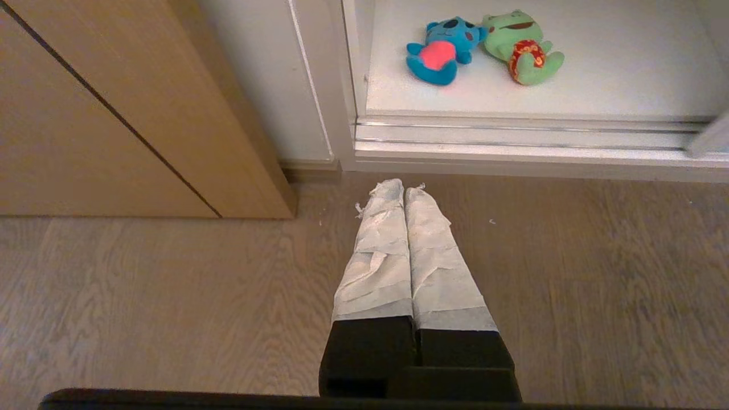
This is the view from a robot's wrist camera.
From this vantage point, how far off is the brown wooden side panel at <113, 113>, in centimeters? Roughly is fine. around 48 cm
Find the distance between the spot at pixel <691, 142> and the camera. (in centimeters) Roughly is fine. around 75 cm
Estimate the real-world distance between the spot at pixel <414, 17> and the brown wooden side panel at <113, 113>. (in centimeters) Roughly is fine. around 75 cm
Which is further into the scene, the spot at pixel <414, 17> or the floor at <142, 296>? the spot at pixel <414, 17>
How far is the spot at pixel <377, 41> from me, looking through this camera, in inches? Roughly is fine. around 36 in
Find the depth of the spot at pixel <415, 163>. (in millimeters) around 822 mm
